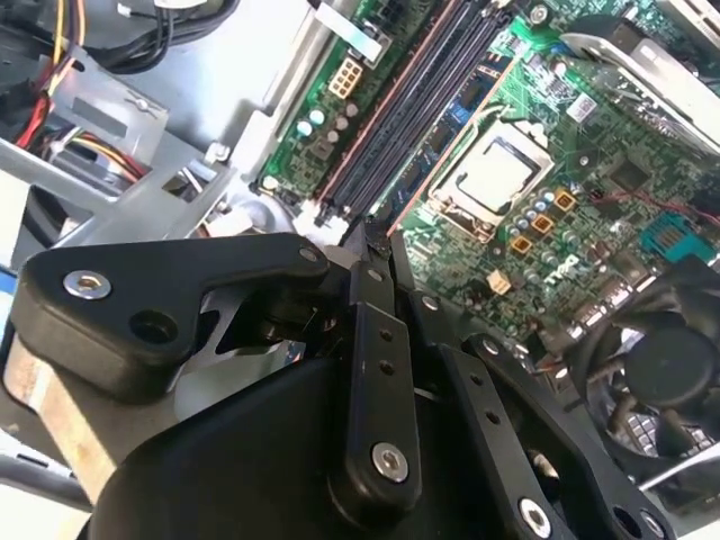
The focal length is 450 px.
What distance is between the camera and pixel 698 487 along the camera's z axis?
197 mm

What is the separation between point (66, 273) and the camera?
7.0 cm

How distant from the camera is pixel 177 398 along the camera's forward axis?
0.08m

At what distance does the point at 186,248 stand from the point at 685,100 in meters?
0.20

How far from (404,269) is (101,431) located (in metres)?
0.10

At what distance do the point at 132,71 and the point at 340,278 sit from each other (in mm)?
195

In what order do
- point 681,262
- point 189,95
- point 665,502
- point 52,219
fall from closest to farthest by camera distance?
1. point 52,219
2. point 665,502
3. point 681,262
4. point 189,95

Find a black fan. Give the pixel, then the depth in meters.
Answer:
(664,359), 0.222 meters

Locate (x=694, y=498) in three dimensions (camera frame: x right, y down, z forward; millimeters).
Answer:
(149, 102, 196)

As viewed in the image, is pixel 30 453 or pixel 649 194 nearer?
pixel 30 453

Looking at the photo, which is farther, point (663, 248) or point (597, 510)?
point (663, 248)

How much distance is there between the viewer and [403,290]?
0.435 ft

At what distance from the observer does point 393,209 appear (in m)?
0.17

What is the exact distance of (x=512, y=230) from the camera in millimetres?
281

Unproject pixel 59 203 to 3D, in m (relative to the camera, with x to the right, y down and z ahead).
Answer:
(-0.128, -0.028, 0.188)

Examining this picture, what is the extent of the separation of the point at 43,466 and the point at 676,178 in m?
0.37

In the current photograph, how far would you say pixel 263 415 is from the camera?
7.0 cm

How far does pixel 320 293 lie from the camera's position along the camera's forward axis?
114 mm
